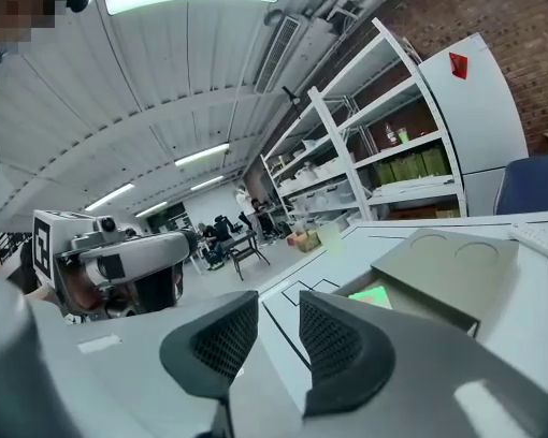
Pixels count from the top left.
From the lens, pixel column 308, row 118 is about 1.98 m away.
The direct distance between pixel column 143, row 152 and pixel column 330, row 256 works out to 3.72 m.
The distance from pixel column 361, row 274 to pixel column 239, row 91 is 2.83 m.
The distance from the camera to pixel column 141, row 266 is 0.11 m.
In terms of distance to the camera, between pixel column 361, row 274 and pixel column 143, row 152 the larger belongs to pixel column 143, row 152.
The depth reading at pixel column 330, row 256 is 0.55 m.
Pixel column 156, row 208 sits 4.84 m from the camera.
